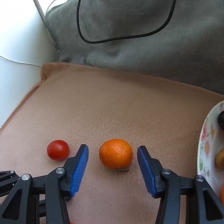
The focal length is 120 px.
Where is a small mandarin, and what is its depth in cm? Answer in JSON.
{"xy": [116, 153], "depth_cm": 11.4}
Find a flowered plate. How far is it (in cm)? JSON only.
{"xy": [206, 150], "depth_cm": 9.3}
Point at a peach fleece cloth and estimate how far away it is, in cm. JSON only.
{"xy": [111, 103], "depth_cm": 19.5}
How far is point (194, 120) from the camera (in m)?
0.14
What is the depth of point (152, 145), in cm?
13.7
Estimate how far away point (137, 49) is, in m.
0.16
